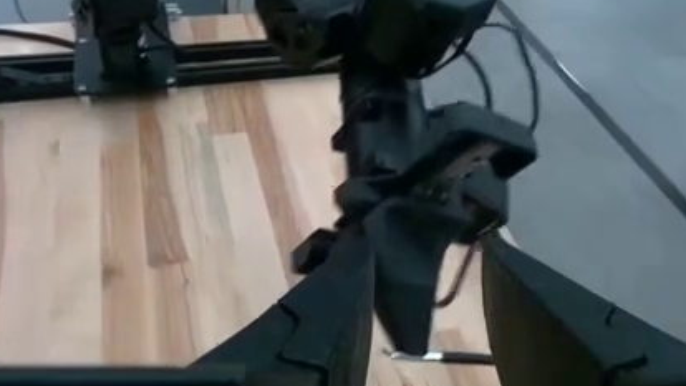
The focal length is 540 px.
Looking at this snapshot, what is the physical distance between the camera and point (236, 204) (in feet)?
2.058

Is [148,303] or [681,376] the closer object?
[681,376]

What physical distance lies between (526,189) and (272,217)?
1512 mm

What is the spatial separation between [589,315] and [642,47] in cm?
319.5

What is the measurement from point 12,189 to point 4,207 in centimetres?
2.6

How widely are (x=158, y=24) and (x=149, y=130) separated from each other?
185 millimetres

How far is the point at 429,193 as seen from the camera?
0.960 feet

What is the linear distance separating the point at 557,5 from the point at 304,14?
298.6 centimetres

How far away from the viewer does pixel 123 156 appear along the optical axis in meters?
0.656

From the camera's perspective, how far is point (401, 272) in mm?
286

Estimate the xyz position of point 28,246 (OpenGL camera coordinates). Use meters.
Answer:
(-0.314, -0.052, -0.563)

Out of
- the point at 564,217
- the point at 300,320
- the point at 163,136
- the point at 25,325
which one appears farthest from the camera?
the point at 564,217

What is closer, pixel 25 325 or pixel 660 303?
pixel 25 325

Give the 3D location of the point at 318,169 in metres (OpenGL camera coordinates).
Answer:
(-0.029, 0.030, -0.678)

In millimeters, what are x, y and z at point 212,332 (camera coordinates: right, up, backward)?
(-121, -130, -522)

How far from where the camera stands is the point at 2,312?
1.688ft

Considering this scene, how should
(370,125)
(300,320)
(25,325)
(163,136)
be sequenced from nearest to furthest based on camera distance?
(300,320)
(370,125)
(25,325)
(163,136)

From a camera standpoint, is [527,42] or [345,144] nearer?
[345,144]

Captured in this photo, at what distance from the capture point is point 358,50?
34.9 centimetres

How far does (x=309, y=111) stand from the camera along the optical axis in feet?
2.464

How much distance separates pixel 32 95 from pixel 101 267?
11.22 inches

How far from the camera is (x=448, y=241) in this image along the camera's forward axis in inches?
11.85

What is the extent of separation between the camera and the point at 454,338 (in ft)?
1.783
